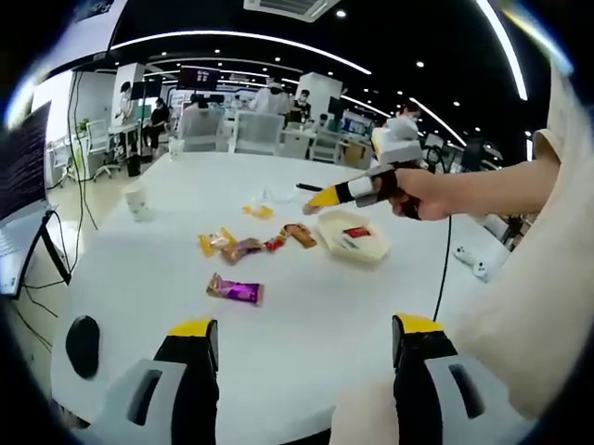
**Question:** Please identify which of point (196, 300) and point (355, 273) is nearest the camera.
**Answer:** Point (196, 300)

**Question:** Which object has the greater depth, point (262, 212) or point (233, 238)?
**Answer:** Point (262, 212)

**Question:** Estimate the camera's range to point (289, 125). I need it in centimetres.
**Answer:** 308.1 centimeters

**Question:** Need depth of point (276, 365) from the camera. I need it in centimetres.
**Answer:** 21.3 centimeters

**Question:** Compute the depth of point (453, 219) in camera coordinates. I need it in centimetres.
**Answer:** 103.2 centimeters

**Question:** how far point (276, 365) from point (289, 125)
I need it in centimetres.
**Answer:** 347.8 centimeters

